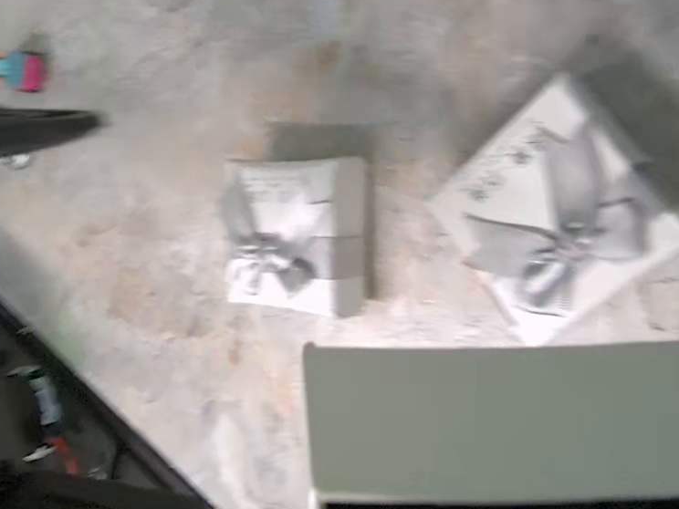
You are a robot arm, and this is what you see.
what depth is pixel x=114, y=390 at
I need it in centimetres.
The photo places pixel x=114, y=390 at a depth of 45.5 cm.
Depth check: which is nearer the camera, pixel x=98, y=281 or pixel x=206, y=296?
In the comparison between pixel x=98, y=281 and pixel x=206, y=296, the closer to the camera is pixel x=206, y=296.
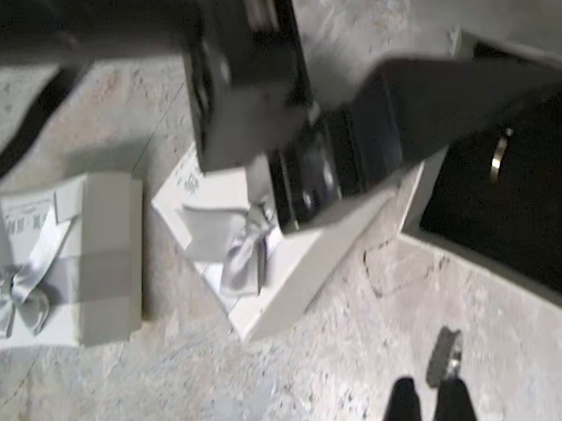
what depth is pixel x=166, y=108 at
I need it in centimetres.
The photo places pixel x=166, y=108 at a depth of 31.3 cm.
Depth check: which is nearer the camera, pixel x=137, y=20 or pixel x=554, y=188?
In the comparison between pixel x=137, y=20 and pixel x=554, y=188, the closer to the camera is pixel x=137, y=20.
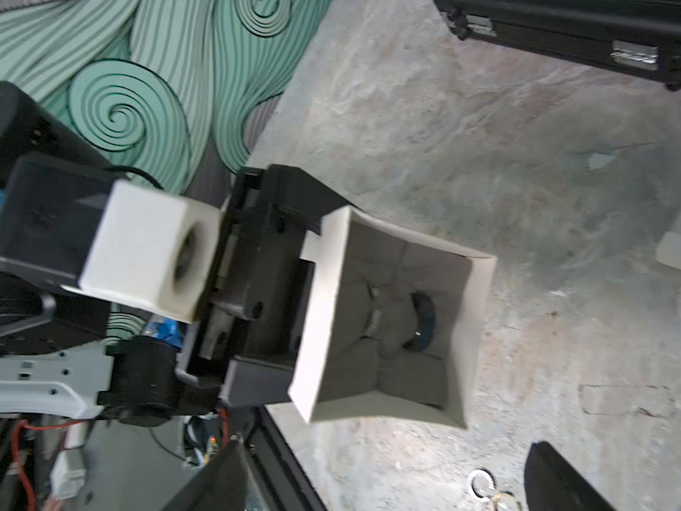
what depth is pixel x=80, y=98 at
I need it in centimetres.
The photo places pixel x=80, y=98 at a depth of 61.5 cm.
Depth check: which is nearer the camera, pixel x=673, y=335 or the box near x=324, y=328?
In the comparison between pixel x=673, y=335 and the box near x=324, y=328, the closer to the camera is the box near x=324, y=328.
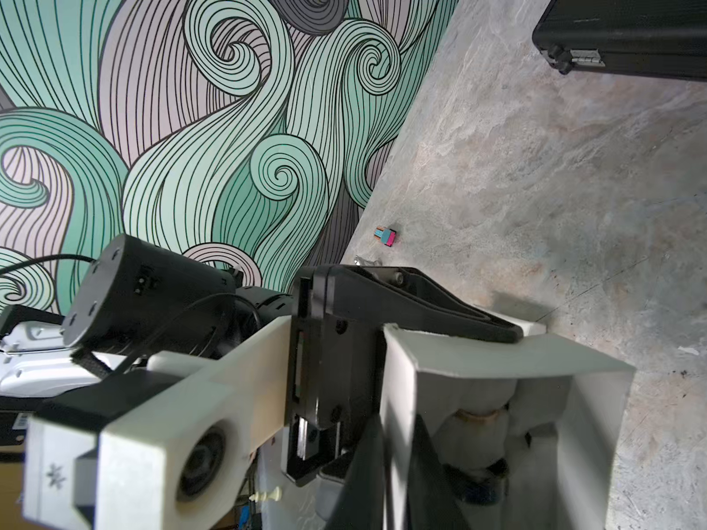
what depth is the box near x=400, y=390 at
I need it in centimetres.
The photo places the box near x=400, y=390 at a depth of 8.9 cm.
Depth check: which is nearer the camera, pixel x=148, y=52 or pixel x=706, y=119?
In the comparison between pixel x=148, y=52 and pixel x=706, y=119, the closer to the camera is pixel x=706, y=119.
